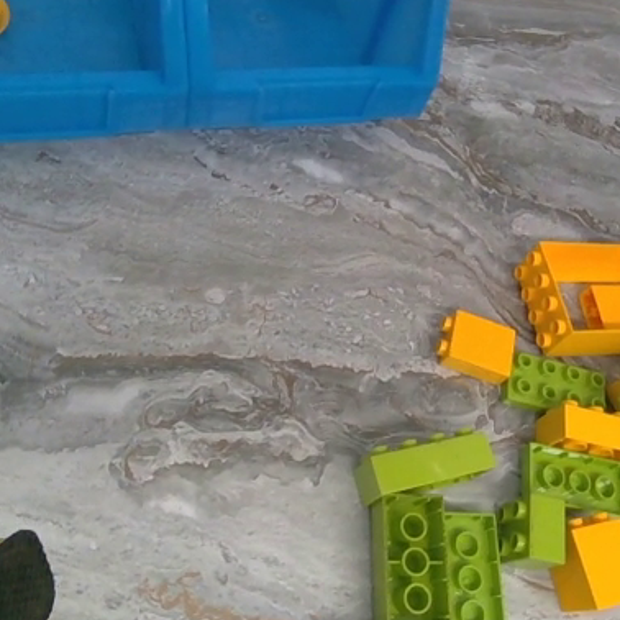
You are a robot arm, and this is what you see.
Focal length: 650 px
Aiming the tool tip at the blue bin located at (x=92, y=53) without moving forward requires 164 mm left and 58 mm up.
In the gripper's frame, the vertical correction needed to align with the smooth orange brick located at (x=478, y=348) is 95 mm down.
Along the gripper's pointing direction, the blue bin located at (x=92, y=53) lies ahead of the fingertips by 366 mm.
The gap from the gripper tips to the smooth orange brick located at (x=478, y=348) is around 287 mm.
